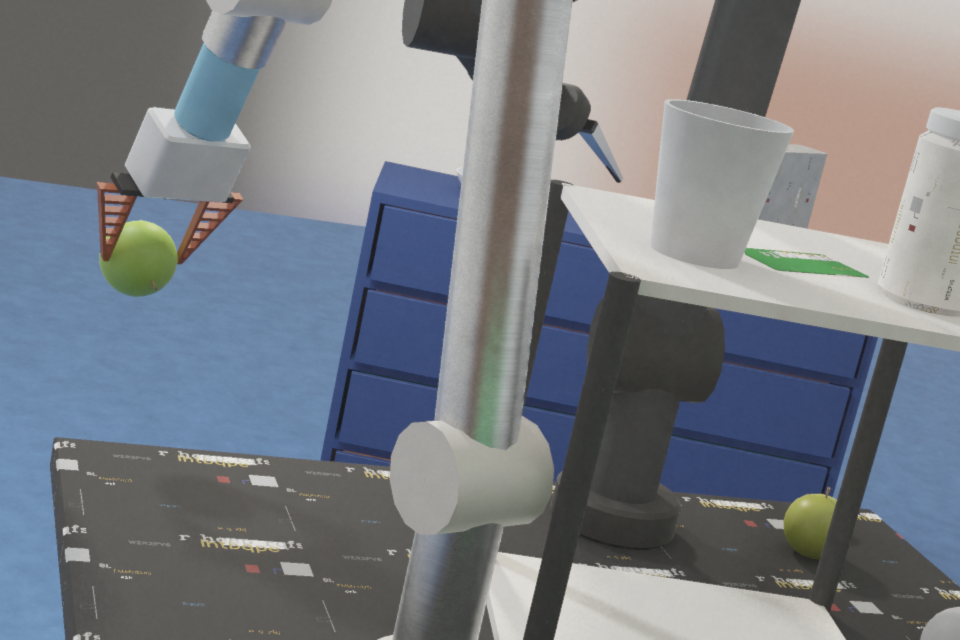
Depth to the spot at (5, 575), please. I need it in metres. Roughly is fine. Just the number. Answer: 2.9
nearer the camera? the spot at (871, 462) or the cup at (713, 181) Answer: cup at (713, 181)
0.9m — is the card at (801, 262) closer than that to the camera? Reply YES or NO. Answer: NO
